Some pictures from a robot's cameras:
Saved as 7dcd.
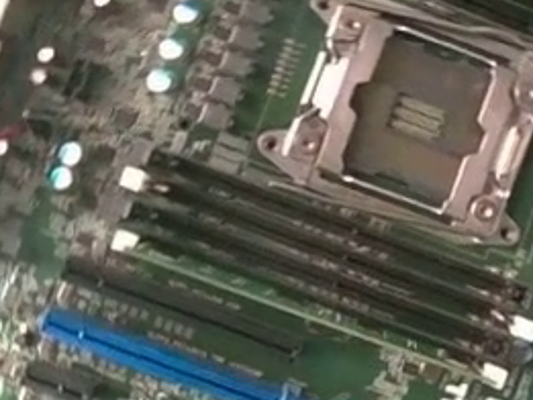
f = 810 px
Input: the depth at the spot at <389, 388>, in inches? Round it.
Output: 12
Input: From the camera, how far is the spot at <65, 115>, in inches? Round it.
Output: 12
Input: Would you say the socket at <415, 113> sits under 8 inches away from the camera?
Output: no
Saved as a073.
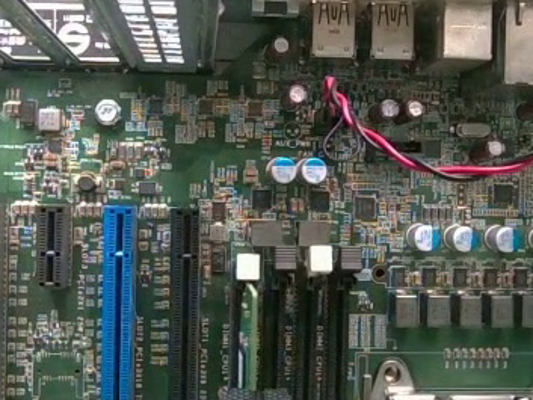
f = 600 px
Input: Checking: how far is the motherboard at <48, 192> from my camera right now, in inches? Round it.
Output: 7
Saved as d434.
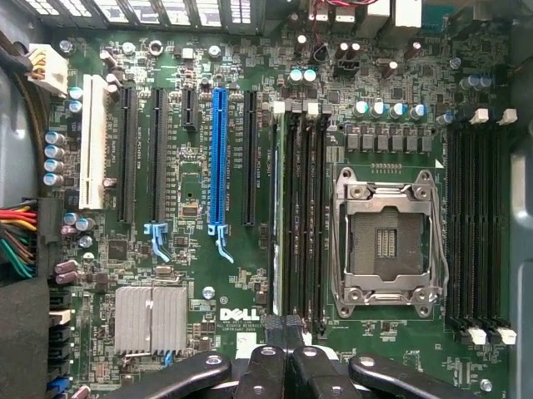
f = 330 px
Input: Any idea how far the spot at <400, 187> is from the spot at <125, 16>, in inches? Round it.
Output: 9
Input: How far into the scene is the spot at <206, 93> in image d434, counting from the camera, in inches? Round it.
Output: 9
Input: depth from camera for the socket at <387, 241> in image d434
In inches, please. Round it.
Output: 9
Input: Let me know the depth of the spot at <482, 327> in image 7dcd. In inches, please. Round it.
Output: 12
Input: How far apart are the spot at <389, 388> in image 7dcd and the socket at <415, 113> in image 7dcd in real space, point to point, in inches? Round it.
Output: 4
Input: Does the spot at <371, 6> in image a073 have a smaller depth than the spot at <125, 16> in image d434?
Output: yes
